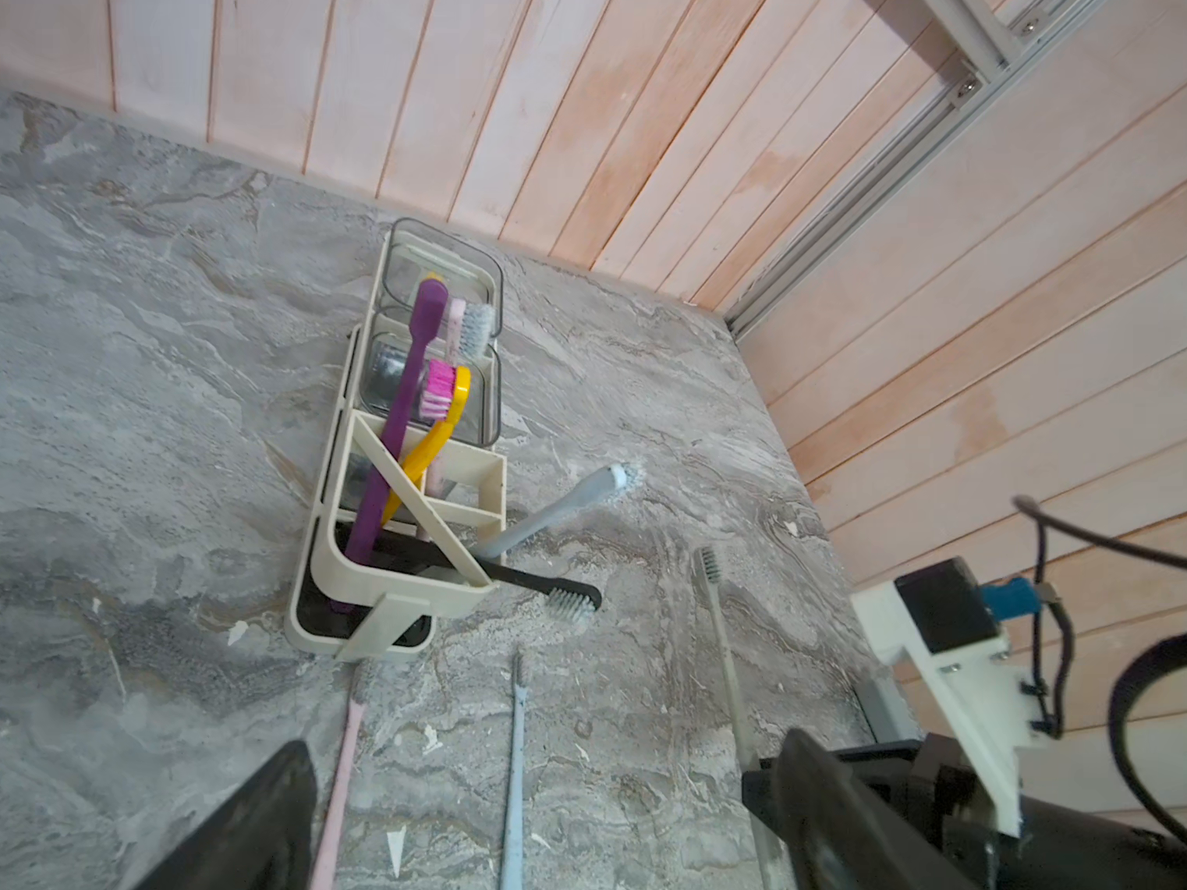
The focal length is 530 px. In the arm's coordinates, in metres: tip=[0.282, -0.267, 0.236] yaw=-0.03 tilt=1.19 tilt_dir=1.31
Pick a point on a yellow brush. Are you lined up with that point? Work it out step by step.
Yellow brush: pixel (425, 457)
Where the gripper would land if lowered straight down: (313, 840)
Gap right in the picture ≈ -0.010 m (measured parallel to the ground, though from here the point appears right of the landing spot)
Gap up in the picture ≈ 0.119 m
Picture right, in the arm's axes = (cos(yaw), sin(yaw)) = (cos(-0.03), sin(-0.03)) = (1.000, -0.030)
Picture up, in the arm's axes = (-sin(yaw), cos(yaw)) = (0.030, 1.000)
Move = gap right × picture right + gap up × picture up = -0.010 × (1.000, -0.030) + 0.119 × (0.030, 1.000) = (-0.006, 0.119) m
New position = tip + move = (0.282, -0.267) + (-0.006, 0.119) = (0.276, -0.148) m
Distance to move = √((-0.006)² + 0.119²) = 0.119 m
Lined up (within 0.02 m)? 0.119 ≥ 0.02, so no
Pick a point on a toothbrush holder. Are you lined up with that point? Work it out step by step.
Toothbrush holder: pixel (402, 618)
Where the gripper would land if lowered straight down: (313, 840)
Gap right in the picture ≈ 0.006 m
Gap up in the picture ≈ 0.074 m
Picture right, in the arm's axes = (cos(yaw), sin(yaw)) = (cos(-0.03), sin(-0.03)) = (1.000, -0.030)
Picture up, in the arm's axes = (-sin(yaw), cos(yaw)) = (0.030, 1.000)
Move = gap right × picture right + gap up × picture up = 0.006 × (1.000, -0.030) + 0.074 × (0.030, 1.000) = (0.008, 0.074) m
New position = tip + move = (0.282, -0.267) + (0.008, 0.074) = (0.290, -0.193) m
Distance to move = √(0.008² + 0.074²) = 0.074 m
Lined up (within 0.02 m)? 0.074 ≥ 0.02, so no
